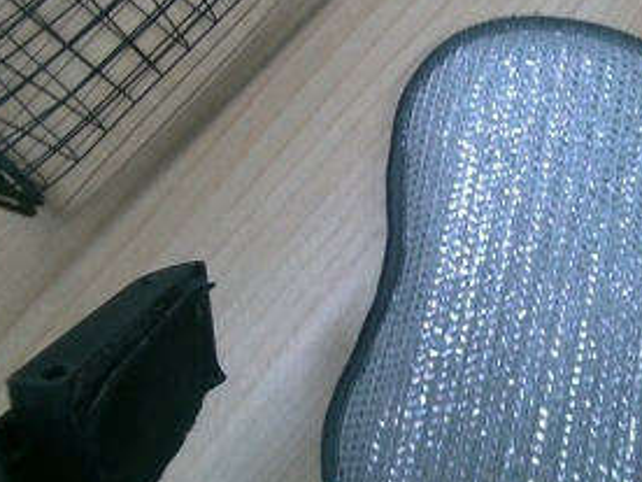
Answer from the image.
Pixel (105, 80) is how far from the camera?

190 millimeters

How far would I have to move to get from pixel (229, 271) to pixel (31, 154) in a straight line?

83 millimeters

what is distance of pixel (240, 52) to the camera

185 millimeters

